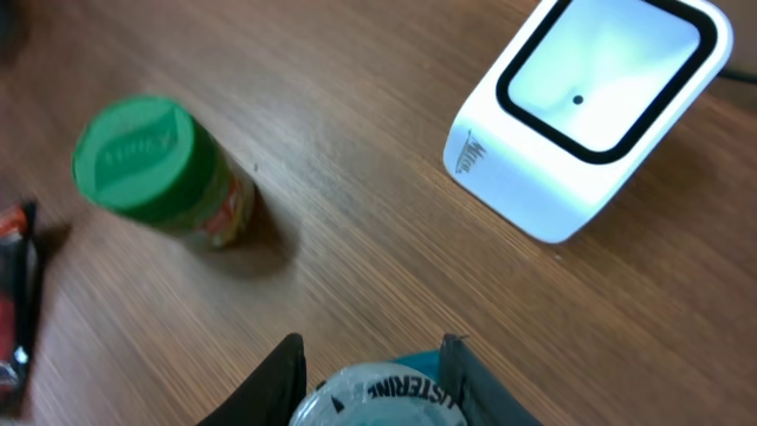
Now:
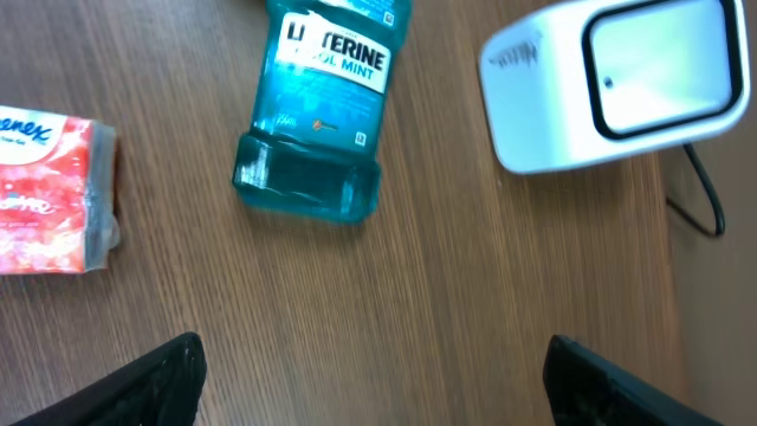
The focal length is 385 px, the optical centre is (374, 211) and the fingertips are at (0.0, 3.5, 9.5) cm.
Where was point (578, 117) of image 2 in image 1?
[562, 167]
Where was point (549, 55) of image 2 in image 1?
[489, 138]
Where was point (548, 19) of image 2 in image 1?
[463, 116]
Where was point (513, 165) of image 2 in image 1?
[554, 237]
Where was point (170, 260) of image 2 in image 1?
out of view
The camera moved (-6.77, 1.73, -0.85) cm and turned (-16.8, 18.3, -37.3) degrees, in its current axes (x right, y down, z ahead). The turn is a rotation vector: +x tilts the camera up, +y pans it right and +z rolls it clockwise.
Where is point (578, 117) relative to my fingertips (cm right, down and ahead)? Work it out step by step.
Match in image 1: (562, 167)
Lens distortion: small
With the camera's turn undone = (562, 167) rotated by (16.8, -18.3, 37.3) degrees = (460, 145)
Disparity in x = 460 - 578 = -118 px
Pixels from centre = 460 - 374 = 86 px
Depth = (focal length * move right - pixels from centre * move ahead) / disparity = (385 * (-6.77) - 86 * (-0.85)) / (-118) = (-2606.45 - (-73.1)) / (-118) = -2533.35 / (-118) = 21.5 cm
Right of the camera = (x - centre x) * depth / focal length = (578 - 374) * 21.5 / 385 = 11.4 cm
Down from the camera = (y - centre y) * depth / focal length = (117 - 211) * 21.5 / 385 = -5.2 cm
From the fingertips = (right, down, depth) - fingertips = (11.4, -5.2, 21.5) - (0.0, 3.5, 9.5) = (11.4, -8.7, 12.0) cm
Between the fingers? no
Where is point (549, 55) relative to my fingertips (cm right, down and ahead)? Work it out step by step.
Match in image 1: (489, 138)
Lens distortion: small
With the camera's turn undone = (489, 138) rotated by (16.8, -18.3, 37.3) degrees = (431, 77)
Disparity in x = 431 - 549 = -118 px
Pixels from centre = 431 - 374 = 57 px
Depth = (focal length * move right - pixels from centre * move ahead) / disparity = (385 * (-6.77) - 57 * (-0.85)) / (-118) = (-2606.45 - (-48.45)) / (-118) = -2558 / (-118) = 21.7 cm
Right of the camera = (x - centre x) * depth / focal length = (549 - 374) * 21.7 / 385 = 9.9 cm
Down from the camera = (y - centre y) * depth / focal length = (55 - 211) * 21.7 / 385 = -8.8 cm
From the fingertips = (right, down, depth) - fingertips = (9.9, -8.8, 21.7) - (0.0, 3.5, 9.5) = (9.9, -12.3, 12.2) cm
Between the fingers? no
